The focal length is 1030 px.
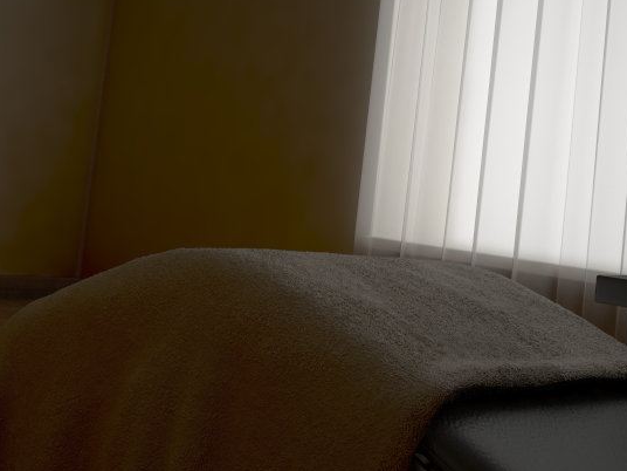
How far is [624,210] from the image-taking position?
2.91 meters

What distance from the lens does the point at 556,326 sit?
1.47m

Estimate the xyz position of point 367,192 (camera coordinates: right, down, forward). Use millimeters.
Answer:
(181, -144, 3506)

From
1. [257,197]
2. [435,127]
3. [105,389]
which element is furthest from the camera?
[257,197]

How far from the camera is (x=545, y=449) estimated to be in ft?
3.69

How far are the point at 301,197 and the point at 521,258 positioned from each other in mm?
1005

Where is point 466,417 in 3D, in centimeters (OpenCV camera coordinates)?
(15, 18, 112)

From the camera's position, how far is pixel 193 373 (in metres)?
1.24

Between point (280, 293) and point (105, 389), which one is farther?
point (105, 389)

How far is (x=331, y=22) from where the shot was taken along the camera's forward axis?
3758 millimetres

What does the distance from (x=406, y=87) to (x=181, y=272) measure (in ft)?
7.31

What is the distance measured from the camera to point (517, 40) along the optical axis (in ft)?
10.3

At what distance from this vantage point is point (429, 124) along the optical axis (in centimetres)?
330

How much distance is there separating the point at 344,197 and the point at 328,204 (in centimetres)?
8

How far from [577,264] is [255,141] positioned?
145 centimetres

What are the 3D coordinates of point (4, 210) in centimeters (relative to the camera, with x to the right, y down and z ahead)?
(-134, -10, 442)

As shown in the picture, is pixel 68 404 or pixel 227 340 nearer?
pixel 227 340

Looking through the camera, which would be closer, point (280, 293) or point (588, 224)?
point (280, 293)

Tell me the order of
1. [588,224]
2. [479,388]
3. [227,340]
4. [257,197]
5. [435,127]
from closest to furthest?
[479,388] → [227,340] → [588,224] → [435,127] → [257,197]

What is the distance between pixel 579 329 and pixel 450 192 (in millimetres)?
1757

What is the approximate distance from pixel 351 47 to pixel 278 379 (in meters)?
2.66

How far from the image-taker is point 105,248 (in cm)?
461

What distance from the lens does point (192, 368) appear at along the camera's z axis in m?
1.24
